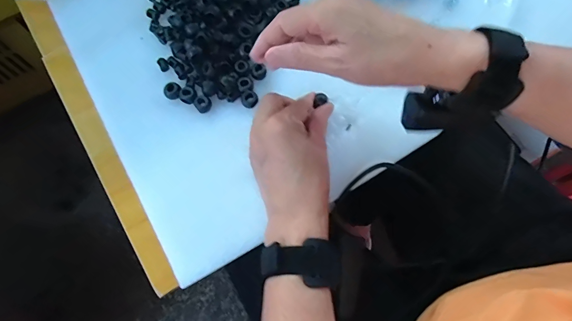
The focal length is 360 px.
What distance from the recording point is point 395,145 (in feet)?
1.262

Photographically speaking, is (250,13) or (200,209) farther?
(250,13)

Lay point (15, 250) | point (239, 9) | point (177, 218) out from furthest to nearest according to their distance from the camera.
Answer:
point (15, 250)
point (239, 9)
point (177, 218)

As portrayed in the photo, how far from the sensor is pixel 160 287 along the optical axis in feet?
1.146

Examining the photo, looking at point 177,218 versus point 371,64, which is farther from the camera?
point 177,218

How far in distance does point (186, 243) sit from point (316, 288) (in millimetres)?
142

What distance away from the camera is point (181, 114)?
38.8cm

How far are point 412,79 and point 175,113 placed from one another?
24.6cm

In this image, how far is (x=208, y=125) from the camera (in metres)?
0.388

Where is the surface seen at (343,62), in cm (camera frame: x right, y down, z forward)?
(4.3, -7.4, 27.2)

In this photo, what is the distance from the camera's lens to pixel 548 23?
427 millimetres

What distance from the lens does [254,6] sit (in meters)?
0.415

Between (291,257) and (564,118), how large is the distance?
0.748 ft

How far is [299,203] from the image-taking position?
1.014ft

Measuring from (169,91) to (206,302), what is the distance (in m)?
0.648

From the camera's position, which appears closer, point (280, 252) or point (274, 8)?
point (280, 252)

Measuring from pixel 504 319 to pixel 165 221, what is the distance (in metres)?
0.314

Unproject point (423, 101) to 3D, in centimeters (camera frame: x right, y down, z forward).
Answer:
(11.8, -5.1, 31.1)

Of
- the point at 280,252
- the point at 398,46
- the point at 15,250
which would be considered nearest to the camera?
the point at 398,46

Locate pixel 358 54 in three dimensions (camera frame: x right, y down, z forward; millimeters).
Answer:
(53, -78, 265)

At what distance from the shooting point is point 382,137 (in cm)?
38.7

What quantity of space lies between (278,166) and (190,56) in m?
0.166

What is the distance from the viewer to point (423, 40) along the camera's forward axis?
258mm
